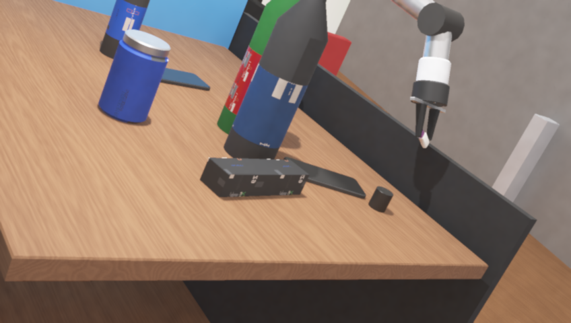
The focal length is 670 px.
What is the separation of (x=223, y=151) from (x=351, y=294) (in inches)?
19.11

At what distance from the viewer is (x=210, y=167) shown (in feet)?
3.104

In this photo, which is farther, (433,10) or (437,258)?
(433,10)

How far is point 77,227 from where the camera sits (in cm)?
71.8

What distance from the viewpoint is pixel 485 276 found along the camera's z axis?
1.167 metres

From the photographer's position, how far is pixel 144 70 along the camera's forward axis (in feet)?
3.297

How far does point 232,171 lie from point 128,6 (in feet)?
1.668

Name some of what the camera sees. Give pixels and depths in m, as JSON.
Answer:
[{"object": "jar", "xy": [134, 77], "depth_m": 1.006}, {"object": "cylinder", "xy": [380, 199], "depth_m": 1.145}, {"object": "box", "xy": [253, 177], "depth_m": 0.963}, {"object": "phone", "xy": [330, 179], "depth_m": 1.176}]

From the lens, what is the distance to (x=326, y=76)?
5.046ft

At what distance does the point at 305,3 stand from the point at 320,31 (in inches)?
1.93

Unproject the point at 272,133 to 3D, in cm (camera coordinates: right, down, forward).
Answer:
(-2.1, -4.5, 107.8)

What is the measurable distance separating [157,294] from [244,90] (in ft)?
2.756

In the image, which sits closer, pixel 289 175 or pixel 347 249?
pixel 347 249

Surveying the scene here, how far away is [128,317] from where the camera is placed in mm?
1656

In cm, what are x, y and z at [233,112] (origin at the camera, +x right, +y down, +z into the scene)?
(-9.1, -8.7, 117.8)

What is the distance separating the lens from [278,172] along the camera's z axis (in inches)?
39.71

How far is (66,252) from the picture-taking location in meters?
0.668

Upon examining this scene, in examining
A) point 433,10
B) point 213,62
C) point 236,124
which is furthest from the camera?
point 213,62
